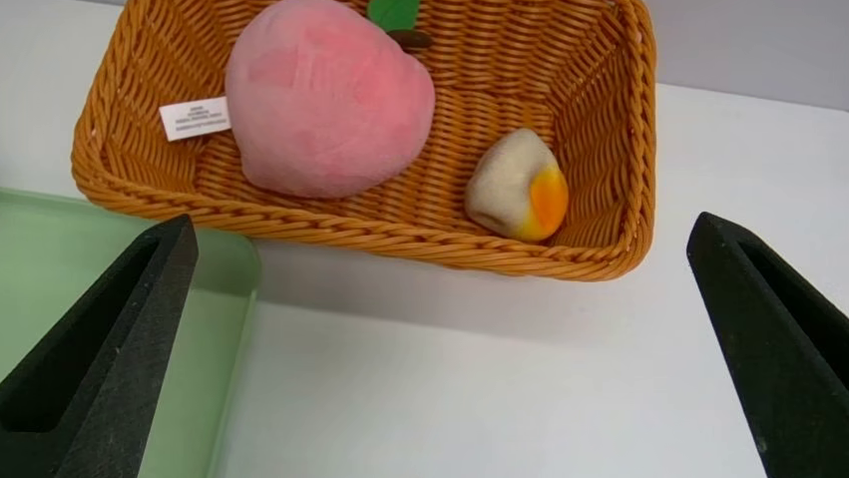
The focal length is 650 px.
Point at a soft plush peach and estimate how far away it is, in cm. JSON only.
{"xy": [327, 90], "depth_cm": 33.6}
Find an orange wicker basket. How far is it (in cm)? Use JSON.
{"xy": [541, 55], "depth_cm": 41.8}
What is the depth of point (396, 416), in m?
0.369
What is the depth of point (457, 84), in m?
0.443
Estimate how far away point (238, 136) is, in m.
0.369
